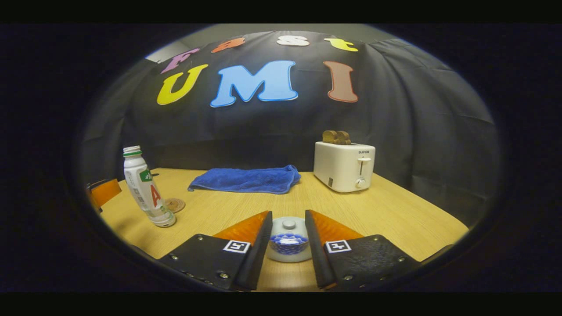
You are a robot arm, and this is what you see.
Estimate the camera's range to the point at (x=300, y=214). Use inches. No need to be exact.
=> The camera is 11 in from the point at (x=300, y=214).
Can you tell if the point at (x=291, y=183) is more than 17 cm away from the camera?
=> Yep
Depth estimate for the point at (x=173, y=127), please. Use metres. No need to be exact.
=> Roughly 0.51 m from the viewpoint.
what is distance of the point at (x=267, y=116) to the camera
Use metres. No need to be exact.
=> Roughly 0.50 m from the viewpoint.
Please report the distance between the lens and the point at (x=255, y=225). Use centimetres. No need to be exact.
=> 11 cm, roughly.
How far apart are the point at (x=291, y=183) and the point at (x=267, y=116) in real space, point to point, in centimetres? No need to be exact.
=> It's about 30 cm.
